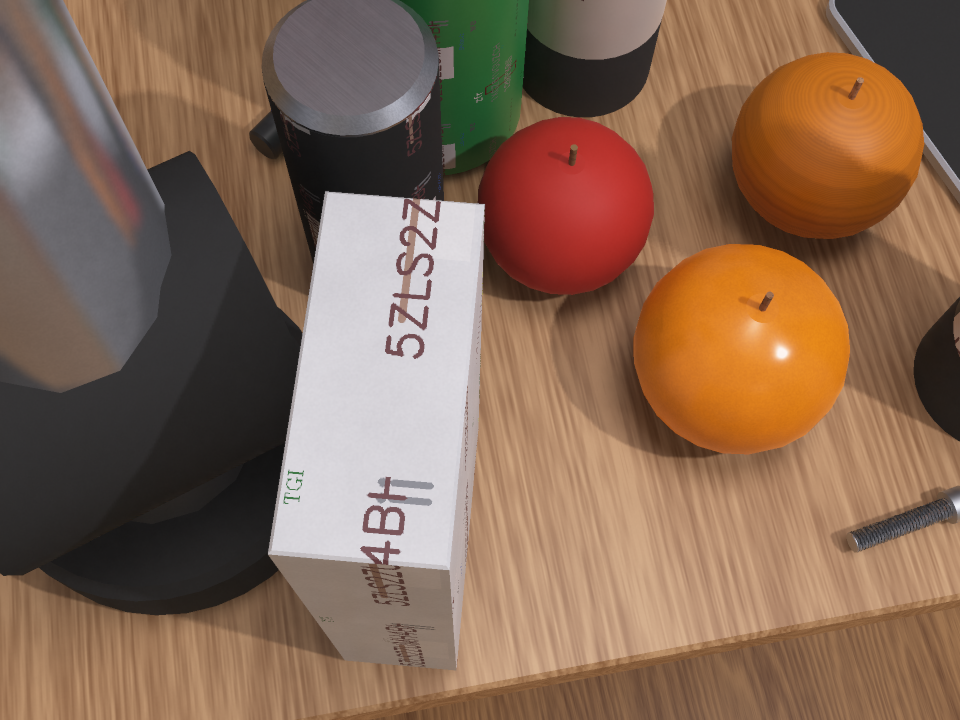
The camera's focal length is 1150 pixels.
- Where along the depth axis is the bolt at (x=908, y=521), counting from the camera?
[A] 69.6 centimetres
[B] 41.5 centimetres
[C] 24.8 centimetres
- B
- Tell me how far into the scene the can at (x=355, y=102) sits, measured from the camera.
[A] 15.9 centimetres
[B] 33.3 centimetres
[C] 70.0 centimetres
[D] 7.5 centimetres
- B
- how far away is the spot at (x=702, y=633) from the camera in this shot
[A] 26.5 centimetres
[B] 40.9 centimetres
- B
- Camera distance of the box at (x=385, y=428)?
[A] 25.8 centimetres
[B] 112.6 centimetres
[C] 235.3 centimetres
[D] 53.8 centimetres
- A
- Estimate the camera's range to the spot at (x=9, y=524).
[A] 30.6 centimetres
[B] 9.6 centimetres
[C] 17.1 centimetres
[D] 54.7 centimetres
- A
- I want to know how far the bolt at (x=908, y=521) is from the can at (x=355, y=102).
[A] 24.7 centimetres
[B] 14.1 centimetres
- A
